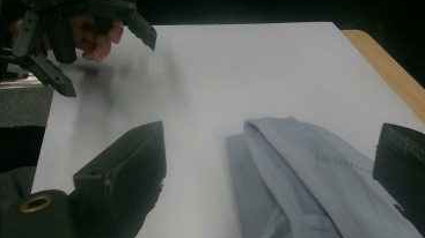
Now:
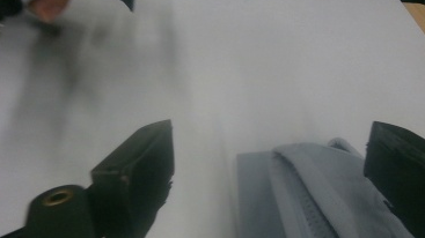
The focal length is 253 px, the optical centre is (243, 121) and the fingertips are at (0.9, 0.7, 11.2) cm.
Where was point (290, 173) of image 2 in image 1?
[261, 138]
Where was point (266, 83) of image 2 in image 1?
[243, 94]
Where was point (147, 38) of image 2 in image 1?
[156, 71]
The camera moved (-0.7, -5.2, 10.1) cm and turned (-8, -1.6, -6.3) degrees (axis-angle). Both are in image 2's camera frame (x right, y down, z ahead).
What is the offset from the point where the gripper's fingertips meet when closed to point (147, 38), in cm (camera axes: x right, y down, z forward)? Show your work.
Same point in image 1: (156, 71)
Lens distortion: small
With the camera's turn undone = (156, 71) rotated by (8, 1.6, 6.3) degrees = (169, 24)
Parallax in x = 169 - 147 = 22 px
Pixels from centre = 169 - 243 = -74 px
Depth = (focal length · move right - pixels from centre · move ahead) / parallax = (253 · (-0.7) - (-74) · 10.1) / 22 = (-177.1 - (-747.4)) / 22 = 570.3 / 22 = 25.9 cm
Right of the camera = (x - centre x) · depth / focal length = (147 - 243) · 25.9 / 253 = -9.8 cm
Down from the camera = (y - centre y) · depth / focal length = (38 - 121) · 25.9 / 253 = -8.5 cm
Offset = (right, down, depth) - fingertips = (-9.8, -8.5, 25.9) - (0.9, 0.7, 11.2) = (-10.7, -9.2, 14.7) cm
Would closing now pinch that exact spot? no
